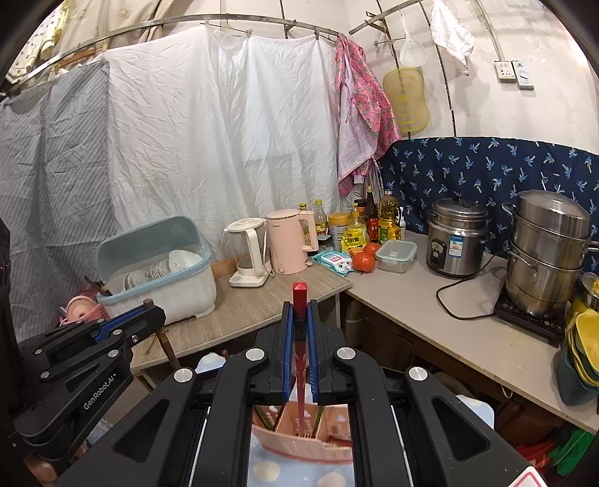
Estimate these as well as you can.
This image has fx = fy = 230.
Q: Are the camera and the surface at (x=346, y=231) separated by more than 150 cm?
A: No.
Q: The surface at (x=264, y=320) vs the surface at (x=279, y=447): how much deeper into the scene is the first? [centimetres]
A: 35.8 cm.
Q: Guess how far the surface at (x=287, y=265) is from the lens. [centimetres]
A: 89.8 cm.
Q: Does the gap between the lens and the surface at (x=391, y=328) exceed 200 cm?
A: No.
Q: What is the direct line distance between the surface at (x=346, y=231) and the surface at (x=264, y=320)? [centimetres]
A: 54.8 cm.
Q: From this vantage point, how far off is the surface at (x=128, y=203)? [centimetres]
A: 68.0 cm.
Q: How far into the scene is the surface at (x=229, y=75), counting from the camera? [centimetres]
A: 71.1 cm.
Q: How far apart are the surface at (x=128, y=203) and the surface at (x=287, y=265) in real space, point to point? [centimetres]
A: 67.6 cm.
